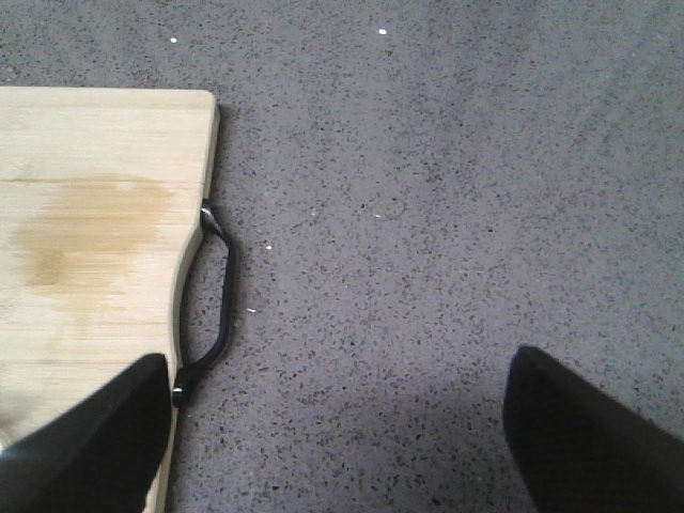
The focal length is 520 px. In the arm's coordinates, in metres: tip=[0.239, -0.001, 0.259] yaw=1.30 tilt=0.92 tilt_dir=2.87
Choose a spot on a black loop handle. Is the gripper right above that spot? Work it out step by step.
Black loop handle: pixel (190, 373)
Going straight down, the gripper lands at: (352, 482)
Offset right in the picture ≈ -0.075 m
Offset up in the picture ≈ 0.048 m
Picture right, in the arm's axes = (cos(yaw), sin(yaw)) = (cos(1.30), sin(1.30)) = (0.267, 0.964)
Picture up, in the arm's axes = (-sin(yaw), cos(yaw)) = (-0.964, 0.267)
Move = offset right * picture right + offset up * picture up = -0.075 * (0.267, 0.964) + 0.048 * (-0.964, 0.267) = (-0.066, -0.059) m
New position = tip + move = (0.239, -0.001) + (-0.066, -0.059) = (0.173, -0.060) m
Distance to move = sqrt((-0.066)^2 + (-0.059)^2) = 0.089 m
Lined up (within 0.02 m)? 0.089 >= 0.02, so no
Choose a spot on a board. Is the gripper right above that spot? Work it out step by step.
Board: pixel (105, 168)
Going straight down, the gripper lands at: (352, 482)
Offset right in the picture ≈ -0.135 m
Offset up in the picture ≈ 0.166 m
Picture right, in the arm's axes = (cos(yaw), sin(yaw)) = (cos(1.30), sin(1.30)) = (0.267, 0.964)
Picture up, in the arm's axes = (-sin(yaw), cos(yaw)) = (-0.964, 0.267)
Move = offset right * picture right + offset up * picture up = -0.135 * (0.267, 0.964) + 0.166 * (-0.964, 0.267) = (-0.196, -0.086) m
New position = tip + move = (0.239, -0.001) + (-0.196, -0.086) = (0.043, -0.087) m
Distance to move = sqrt((-0.196)^2 + (-0.086)^2) = 0.214 m
Lined up (within 0.02 m)? 0.214 >= 0.02, so no
